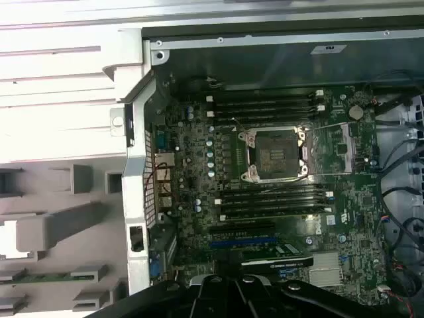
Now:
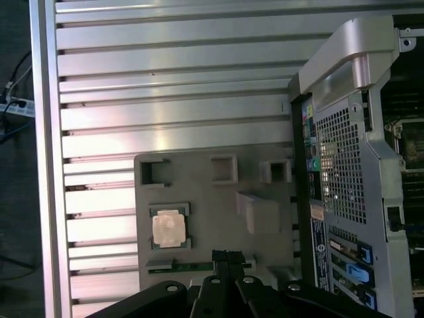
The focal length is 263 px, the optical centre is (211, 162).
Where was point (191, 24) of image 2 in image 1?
[50, 32]
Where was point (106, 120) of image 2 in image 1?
out of view
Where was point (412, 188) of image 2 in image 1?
[266, 199]
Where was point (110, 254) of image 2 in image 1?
out of view
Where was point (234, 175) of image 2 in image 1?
[71, 187]
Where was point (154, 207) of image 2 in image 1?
[1, 217]
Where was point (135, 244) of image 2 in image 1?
out of view
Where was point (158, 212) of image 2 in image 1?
[5, 222]
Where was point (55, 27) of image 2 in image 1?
out of view
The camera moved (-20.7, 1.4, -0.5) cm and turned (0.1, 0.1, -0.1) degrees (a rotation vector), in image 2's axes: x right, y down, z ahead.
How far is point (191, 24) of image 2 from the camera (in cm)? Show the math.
In image 1: (50, 32)
Lens distortion: small
With the camera's turn undone = (50, 32) rotated by (-0.1, -0.1, 0.1) degrees = (50, 32)
Disparity in x = 50 - 191 = -141 px
Pixels from centre = 50 - 211 = -161 px
Depth = (focal length * move right - pixels from centre * move ahead) / disparity = (263 * (-20.7) - (-161) * (-0.5)) / (-141) = (-5444.1 - 80.5) / (-141) = -5524.6 / (-141) = 39.2 cm
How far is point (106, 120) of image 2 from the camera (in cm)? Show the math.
In image 1: out of view, so can't triangulate
Depth by eye ~ 37.5 cm
